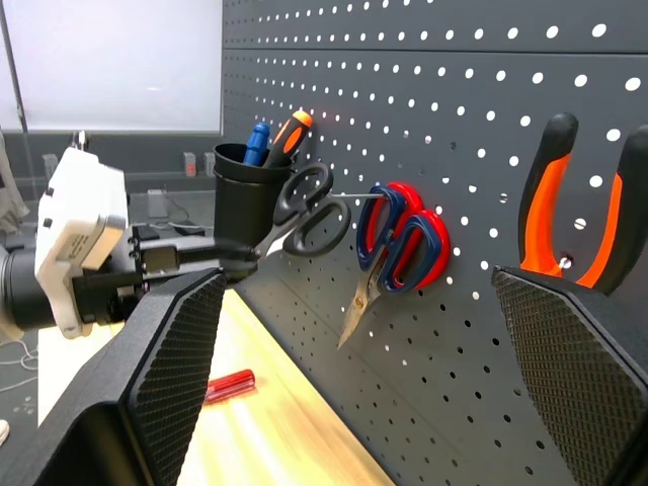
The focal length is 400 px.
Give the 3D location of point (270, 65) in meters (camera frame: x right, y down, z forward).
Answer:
(-0.063, -0.219, 0.487)

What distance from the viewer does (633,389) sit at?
6.1cm

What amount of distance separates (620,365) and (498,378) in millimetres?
231

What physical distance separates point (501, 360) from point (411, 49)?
0.751ft

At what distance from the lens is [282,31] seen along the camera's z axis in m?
0.453

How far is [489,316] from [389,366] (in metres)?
0.132

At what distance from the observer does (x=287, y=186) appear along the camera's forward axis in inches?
15.48

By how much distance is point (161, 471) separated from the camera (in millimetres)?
66

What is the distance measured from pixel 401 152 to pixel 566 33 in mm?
132

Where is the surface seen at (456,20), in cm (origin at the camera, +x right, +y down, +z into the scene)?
(8.7, -14.4, 25.4)

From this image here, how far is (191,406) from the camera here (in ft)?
0.256

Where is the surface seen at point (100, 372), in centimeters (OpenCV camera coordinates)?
(-3.5, 2.0, 6.2)

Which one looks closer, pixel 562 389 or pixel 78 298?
pixel 562 389

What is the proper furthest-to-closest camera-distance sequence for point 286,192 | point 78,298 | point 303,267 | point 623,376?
point 303,267
point 286,192
point 78,298
point 623,376

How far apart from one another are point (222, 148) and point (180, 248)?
231 mm

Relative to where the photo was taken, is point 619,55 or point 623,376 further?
point 619,55

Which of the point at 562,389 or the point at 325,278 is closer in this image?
the point at 562,389

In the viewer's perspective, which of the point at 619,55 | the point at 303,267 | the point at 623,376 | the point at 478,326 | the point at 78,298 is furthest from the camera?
the point at 303,267

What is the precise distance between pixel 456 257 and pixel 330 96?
0.663 ft

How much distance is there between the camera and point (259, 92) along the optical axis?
20.61 inches

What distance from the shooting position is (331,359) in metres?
0.461

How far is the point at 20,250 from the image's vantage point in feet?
0.760

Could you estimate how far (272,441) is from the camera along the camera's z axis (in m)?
0.407
